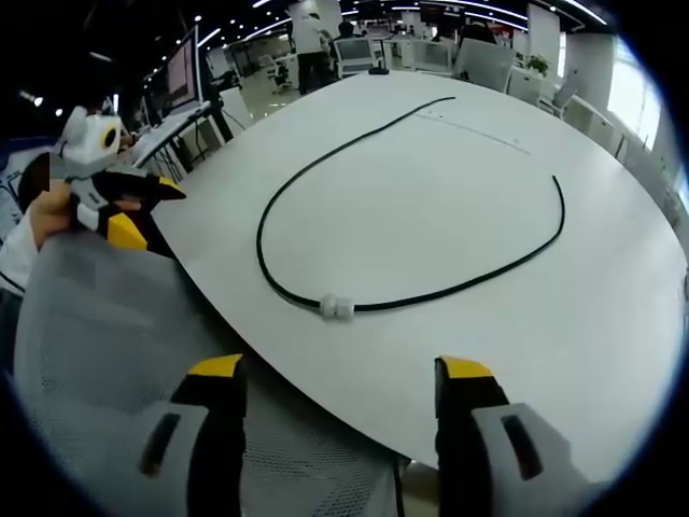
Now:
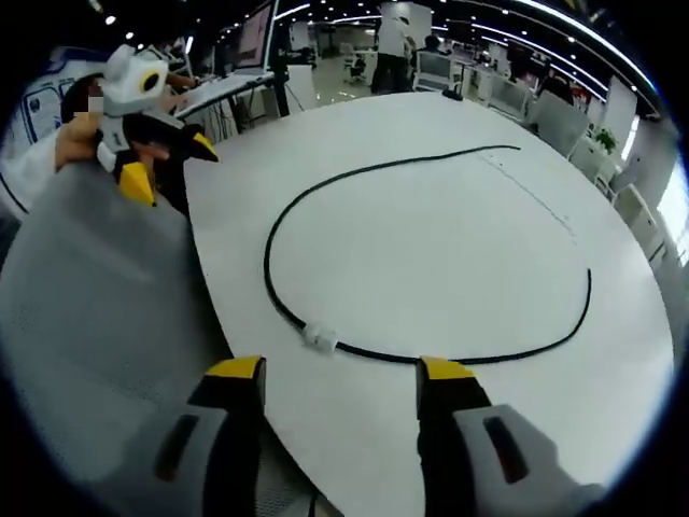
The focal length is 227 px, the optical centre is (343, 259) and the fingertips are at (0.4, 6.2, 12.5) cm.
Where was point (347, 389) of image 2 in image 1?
[374, 344]
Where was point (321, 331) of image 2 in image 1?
[337, 301]
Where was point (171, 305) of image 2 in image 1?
[189, 337]
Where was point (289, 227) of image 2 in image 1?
[272, 229]
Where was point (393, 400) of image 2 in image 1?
[425, 337]
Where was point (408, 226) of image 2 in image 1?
[377, 191]
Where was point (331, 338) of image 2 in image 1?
[348, 304]
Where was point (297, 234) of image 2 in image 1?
[282, 231]
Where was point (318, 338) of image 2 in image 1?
[336, 309]
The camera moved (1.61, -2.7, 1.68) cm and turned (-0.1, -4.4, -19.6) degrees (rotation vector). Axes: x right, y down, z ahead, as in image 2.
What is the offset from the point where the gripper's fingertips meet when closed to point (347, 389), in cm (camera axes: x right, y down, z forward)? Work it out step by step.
Match in image 1: (374, 344)
Lens distortion: too large to triangulate
Estimated depth ≈ 17.7 cm
Right of the camera ≈ 0.3 cm
Down from the camera ≈ 11.5 cm
Offset = (right, down, depth) - fingertips = (0.3, 11.5, 17.7) - (0.4, 6.2, 12.5) = (-0.1, 5.3, 5.2) cm
Between the fingers? no
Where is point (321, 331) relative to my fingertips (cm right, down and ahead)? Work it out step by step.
Match in image 1: (337, 301)
Lens distortion: too large to triangulate
Estimated depth ≈ 20.0 cm
Right of the camera ≈ -2.0 cm
Down from the camera ≈ 6.6 cm
Offset = (right, down, depth) - fingertips = (-2.0, 6.6, 20.0) - (0.4, 6.2, 12.5) = (-2.4, 0.4, 7.5) cm
Between the fingers? no
